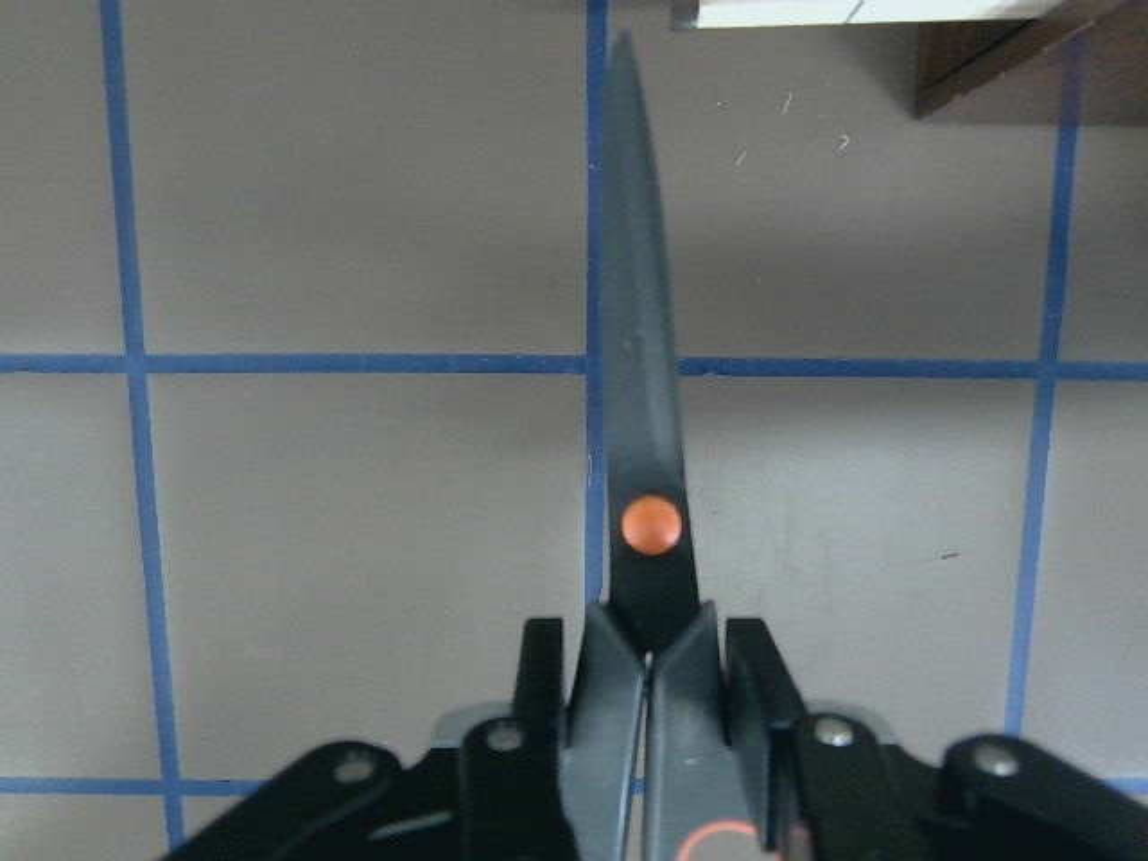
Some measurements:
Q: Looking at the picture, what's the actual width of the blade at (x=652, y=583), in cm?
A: 1.2 centimeters
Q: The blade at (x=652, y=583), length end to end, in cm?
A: 10.2 centimeters
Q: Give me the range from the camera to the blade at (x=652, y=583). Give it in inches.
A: 5.4 inches
